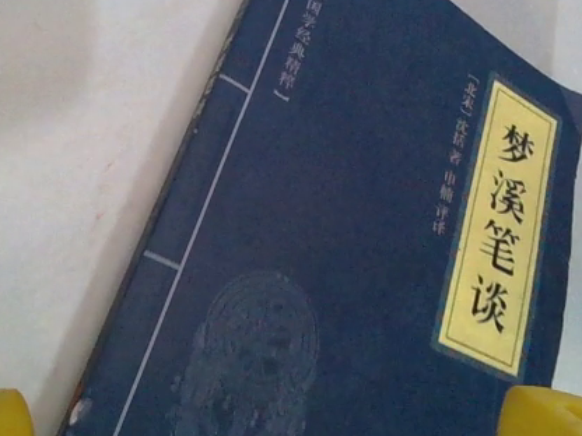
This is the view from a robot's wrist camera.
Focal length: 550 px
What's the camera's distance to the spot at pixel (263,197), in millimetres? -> 135mm.
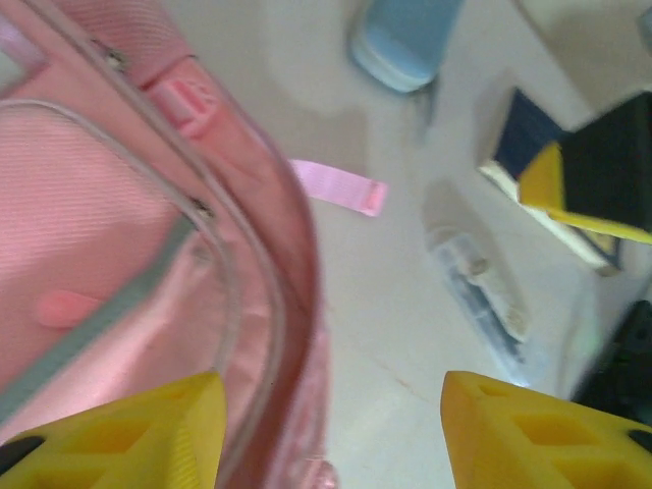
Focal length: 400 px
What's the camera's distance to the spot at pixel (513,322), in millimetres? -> 318mm.
